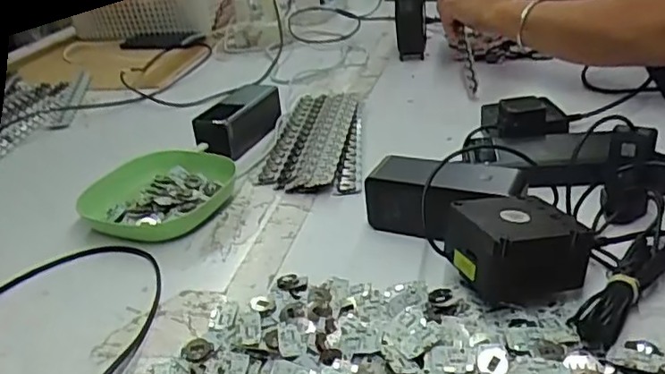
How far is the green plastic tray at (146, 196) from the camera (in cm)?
63.4
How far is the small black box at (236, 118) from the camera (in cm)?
77.4
